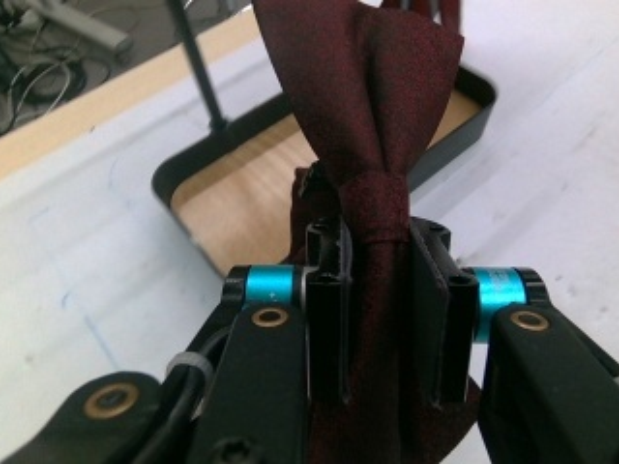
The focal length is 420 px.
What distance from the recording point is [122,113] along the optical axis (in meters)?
0.317

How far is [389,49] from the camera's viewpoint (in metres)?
0.094

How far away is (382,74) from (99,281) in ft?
0.701

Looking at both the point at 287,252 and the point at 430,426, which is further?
the point at 287,252

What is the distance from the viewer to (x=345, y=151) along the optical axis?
8.5 cm

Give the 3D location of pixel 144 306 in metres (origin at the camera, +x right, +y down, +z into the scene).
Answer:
(-0.090, 0.041, 0.234)

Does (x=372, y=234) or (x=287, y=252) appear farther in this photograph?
(x=287, y=252)

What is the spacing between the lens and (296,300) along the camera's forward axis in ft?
0.269

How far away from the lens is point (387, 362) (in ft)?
0.282

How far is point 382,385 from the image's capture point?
8.5 centimetres

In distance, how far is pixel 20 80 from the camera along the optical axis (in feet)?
4.556

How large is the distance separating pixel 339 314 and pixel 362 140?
35 mm

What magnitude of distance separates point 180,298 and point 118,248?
0.054 meters

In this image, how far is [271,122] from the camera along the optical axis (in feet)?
0.914

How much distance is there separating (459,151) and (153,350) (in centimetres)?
21.0

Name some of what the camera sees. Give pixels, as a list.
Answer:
- dark bow tie [370,145]

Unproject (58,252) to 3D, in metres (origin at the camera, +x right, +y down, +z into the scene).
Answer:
(-0.149, 0.012, 0.258)

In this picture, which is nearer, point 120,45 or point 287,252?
point 287,252
